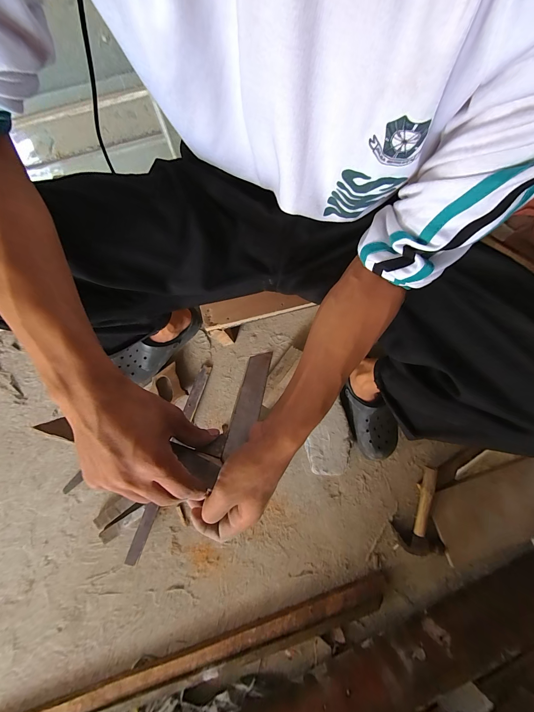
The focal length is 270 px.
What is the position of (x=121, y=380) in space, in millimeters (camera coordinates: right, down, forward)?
(-128, 22, 239)

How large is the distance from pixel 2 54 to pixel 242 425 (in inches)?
13.46

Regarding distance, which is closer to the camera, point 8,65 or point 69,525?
point 8,65

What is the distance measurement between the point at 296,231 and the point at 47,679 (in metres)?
1.134

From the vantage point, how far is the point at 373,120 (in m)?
0.206

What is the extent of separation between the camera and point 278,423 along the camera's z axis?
0.902 feet

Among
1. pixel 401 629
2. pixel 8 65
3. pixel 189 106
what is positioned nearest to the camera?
pixel 8 65

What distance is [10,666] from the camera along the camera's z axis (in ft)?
2.133

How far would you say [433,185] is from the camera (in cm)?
22.1

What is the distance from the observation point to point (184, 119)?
0.259m

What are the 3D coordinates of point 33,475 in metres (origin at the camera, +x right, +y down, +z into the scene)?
(-0.607, 0.309, 0.706)

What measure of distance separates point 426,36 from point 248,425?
0.324 meters

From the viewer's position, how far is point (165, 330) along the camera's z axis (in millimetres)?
623

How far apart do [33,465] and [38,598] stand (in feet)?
1.041

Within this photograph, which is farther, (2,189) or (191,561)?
(191,561)

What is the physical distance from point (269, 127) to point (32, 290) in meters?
0.238

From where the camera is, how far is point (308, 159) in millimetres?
254

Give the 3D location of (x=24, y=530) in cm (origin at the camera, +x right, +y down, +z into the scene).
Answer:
(-61.7, 44.5, 69.1)

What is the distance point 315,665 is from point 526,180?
0.976m

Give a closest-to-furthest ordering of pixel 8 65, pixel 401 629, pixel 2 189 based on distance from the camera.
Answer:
pixel 8 65 < pixel 2 189 < pixel 401 629

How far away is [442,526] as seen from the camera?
67.0 centimetres

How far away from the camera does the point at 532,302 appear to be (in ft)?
0.850

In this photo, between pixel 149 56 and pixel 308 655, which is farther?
pixel 308 655
